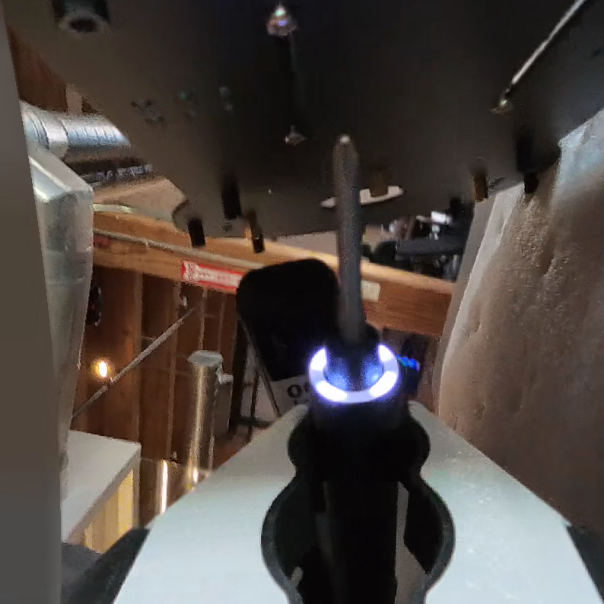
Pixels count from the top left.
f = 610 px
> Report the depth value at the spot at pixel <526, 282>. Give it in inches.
9.9
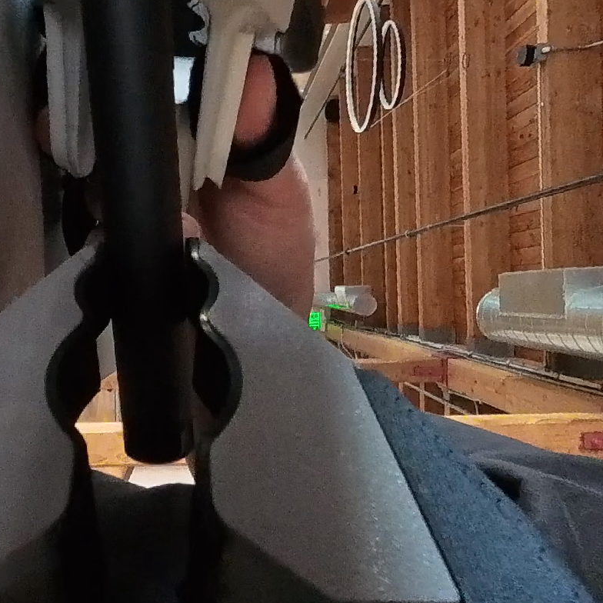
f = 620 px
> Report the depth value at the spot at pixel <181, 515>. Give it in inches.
8.9
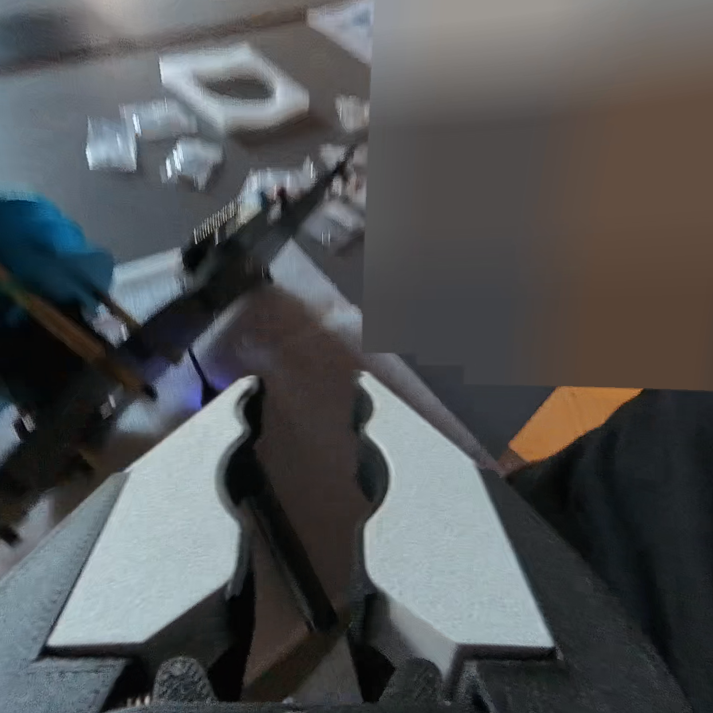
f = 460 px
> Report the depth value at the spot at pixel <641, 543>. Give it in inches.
9.3
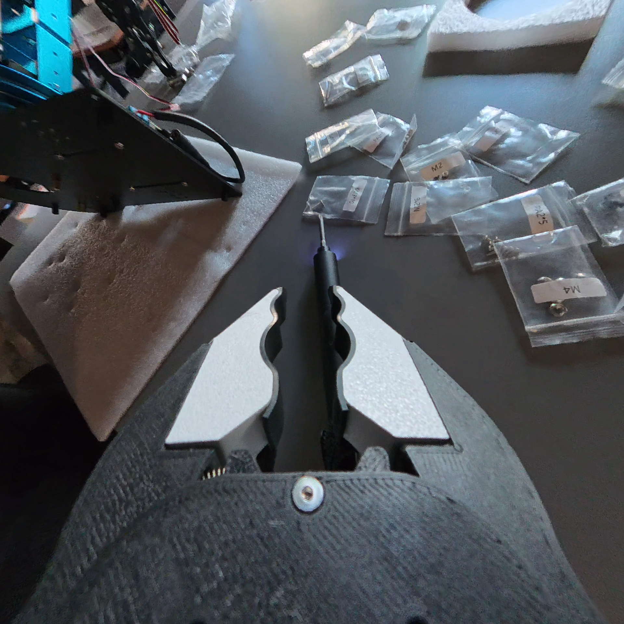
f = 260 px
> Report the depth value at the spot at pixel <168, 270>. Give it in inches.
9.7
